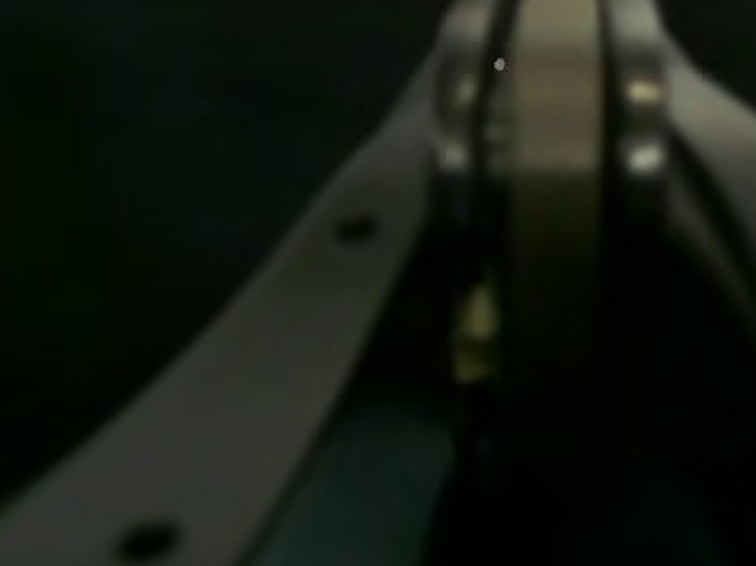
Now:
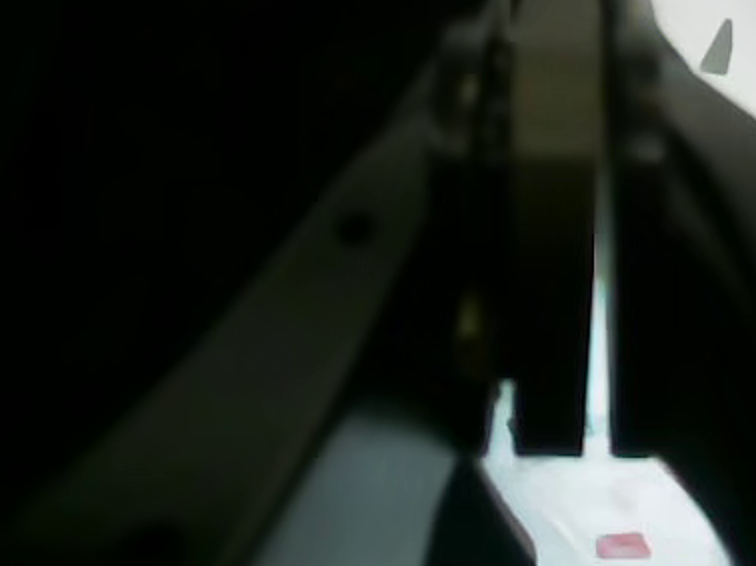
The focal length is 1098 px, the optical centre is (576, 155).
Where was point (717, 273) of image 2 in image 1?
on the gripper
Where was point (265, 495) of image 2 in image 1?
on the gripper
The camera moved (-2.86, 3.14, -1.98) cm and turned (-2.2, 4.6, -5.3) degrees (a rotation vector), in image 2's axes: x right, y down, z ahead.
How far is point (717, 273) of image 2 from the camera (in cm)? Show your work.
In image 1: it moves with the camera, so can't triangulate
Estimated depth ≈ 8.4 cm
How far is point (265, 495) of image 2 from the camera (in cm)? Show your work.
In image 1: it moves with the camera, so can't triangulate
Estimated depth ≈ 6.1 cm
